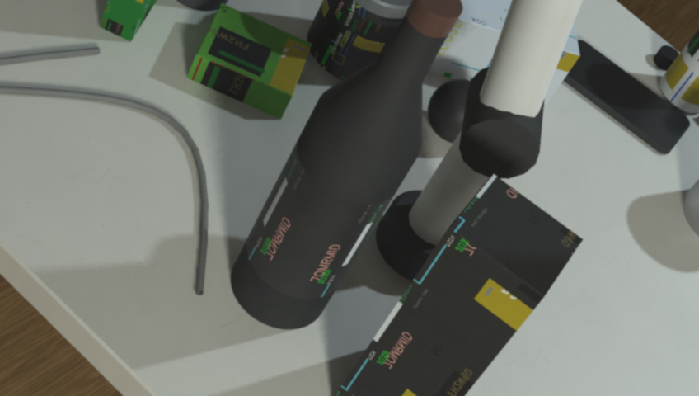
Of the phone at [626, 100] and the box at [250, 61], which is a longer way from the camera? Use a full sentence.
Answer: Of the phone at [626, 100] and the box at [250, 61], the one sitting further away is the phone.
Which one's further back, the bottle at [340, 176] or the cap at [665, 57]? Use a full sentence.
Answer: Of the two, the bottle at [340, 176] and the cap at [665, 57], the farther is the cap.
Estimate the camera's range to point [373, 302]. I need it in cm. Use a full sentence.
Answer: The distance from the camera to point [373, 302] is 106.0 centimeters.
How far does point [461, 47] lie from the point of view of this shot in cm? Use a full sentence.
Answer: Point [461, 47] lies at roughly 124.1 centimeters from the camera.
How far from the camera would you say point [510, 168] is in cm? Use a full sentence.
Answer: The depth of point [510, 168] is 99.2 centimeters.
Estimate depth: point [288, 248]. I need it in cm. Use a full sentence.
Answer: The distance between the lens and point [288, 248] is 94.9 centimeters.
